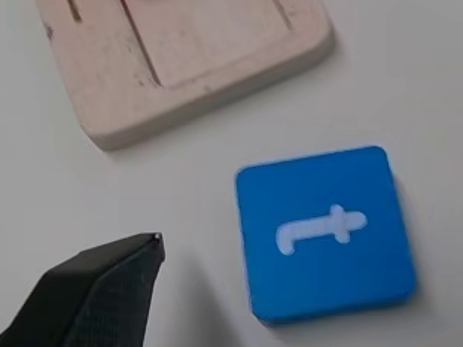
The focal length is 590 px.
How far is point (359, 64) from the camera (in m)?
0.144
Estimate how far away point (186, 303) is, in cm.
12.2
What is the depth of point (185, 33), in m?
0.146
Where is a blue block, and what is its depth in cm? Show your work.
Location: (328, 249)
Endpoints: (245, 248), (402, 221)
Apparent span = √((402 − 245)² + (248 − 221)²) = 159 px
True span ≈ 3.1 cm
Depth = focal length × true span ÷ apparent span = 590 × 3.1 ÷ 159 = 11.5 cm
